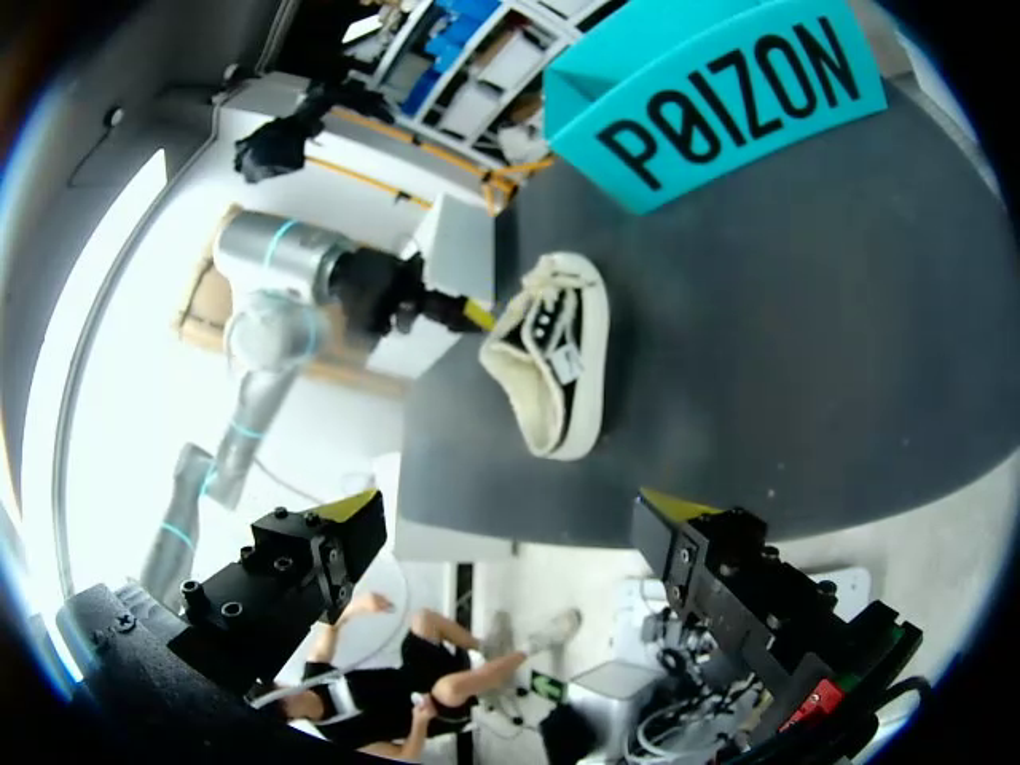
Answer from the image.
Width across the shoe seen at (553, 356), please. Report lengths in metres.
0.14 metres
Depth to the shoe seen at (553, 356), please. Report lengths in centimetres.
33 centimetres
